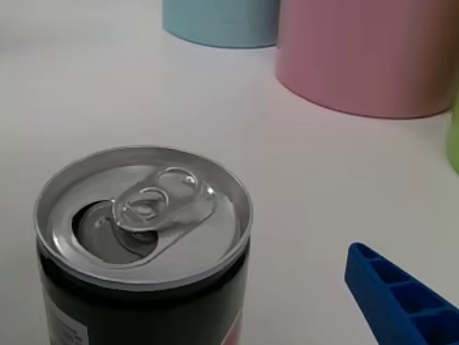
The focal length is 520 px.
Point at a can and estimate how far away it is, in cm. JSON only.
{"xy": [144, 281], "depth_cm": 10.5}
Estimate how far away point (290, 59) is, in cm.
41.1
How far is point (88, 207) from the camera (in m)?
0.130
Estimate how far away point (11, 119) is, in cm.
37.5
